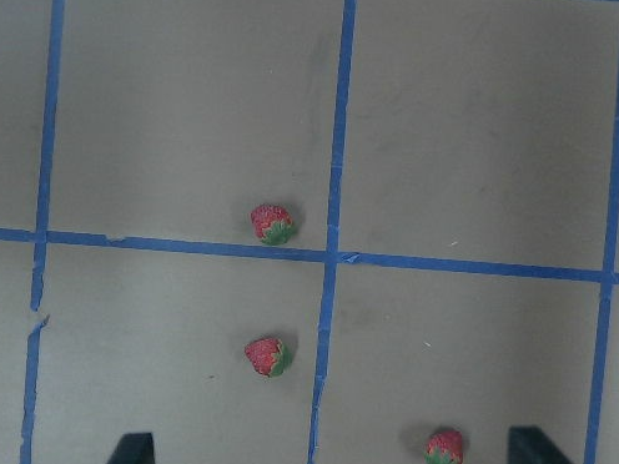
How far from the surface at column 524, row 97 is the surface at column 609, row 132? Tell me briefly. Looks like 78 mm.
distance from camera to the surface at column 524, row 97? Answer in a sentence. That's 496 mm.
So how far away from us is the surface at column 411, row 61 in this picture? Tell me briefly. About 489 mm.
In three-dimensional space, how far apart are the surface at column 542, row 418 and the surface at column 154, row 386? Tell me briefly. About 333 mm.
